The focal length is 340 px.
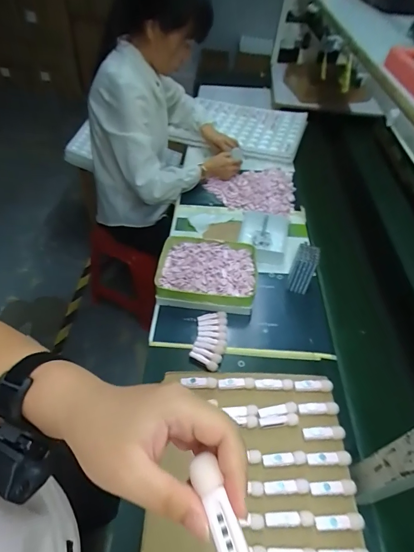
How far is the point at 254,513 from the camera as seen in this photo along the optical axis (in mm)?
457

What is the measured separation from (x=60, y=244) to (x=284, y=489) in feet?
5.713

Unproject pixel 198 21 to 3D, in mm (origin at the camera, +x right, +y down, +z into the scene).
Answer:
(-21, -611, 807)

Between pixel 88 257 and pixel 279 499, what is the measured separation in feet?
5.143

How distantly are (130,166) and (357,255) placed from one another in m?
0.763

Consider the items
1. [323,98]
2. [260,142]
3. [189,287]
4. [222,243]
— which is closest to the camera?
[189,287]

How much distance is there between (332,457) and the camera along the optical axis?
501mm

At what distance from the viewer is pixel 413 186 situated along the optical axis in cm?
112.8

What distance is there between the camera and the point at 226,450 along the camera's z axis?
194mm

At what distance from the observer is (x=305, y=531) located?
0.449 meters

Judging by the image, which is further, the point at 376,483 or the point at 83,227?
the point at 83,227

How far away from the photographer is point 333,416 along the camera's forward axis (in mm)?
557

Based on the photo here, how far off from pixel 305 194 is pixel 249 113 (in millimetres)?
510

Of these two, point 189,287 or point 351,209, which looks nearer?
point 189,287

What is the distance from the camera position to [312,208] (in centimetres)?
109.4

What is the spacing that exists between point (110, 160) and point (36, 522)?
1.008 m

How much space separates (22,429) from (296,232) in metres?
0.829

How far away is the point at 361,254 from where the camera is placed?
1.062 meters

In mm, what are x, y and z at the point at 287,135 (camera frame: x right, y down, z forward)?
(298, -519, 1241)

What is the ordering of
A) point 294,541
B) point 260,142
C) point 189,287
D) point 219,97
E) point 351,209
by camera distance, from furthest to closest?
point 219,97
point 260,142
point 351,209
point 189,287
point 294,541

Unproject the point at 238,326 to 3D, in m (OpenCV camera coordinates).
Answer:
(0.076, 0.121, 0.808)

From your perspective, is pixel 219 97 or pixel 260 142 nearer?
pixel 260 142

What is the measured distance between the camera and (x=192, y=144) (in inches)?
49.54
